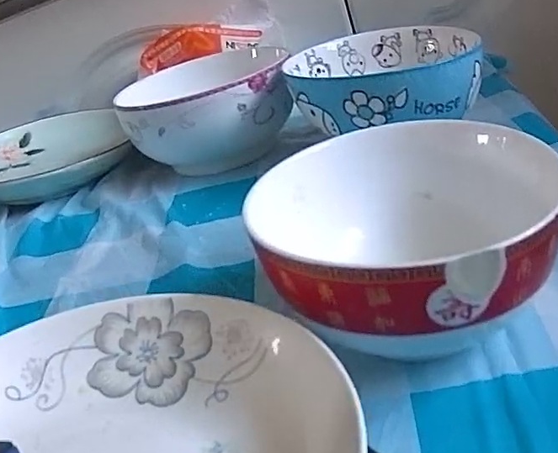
<question>What's the depth to the point at x=305, y=280 in centimetres?</question>
<answer>17.1 cm</answer>
<question>What's the z-distance of the point at x=201, y=44 from the camera in centimetres?</question>
<answer>47.6 cm</answer>
<question>Could you work out the distance between the point at x=305, y=280 and the point at x=201, y=44 in centimetres?</question>
<answer>34.8 cm</answer>
<question>Is it the point at x=364, y=355 or the point at x=348, y=208 that's farther from the camera?</question>
<answer>the point at x=348, y=208</answer>
<question>Find the depth of the point at x=230, y=52. Use centimetres.</question>
<answer>45.2 cm</answer>
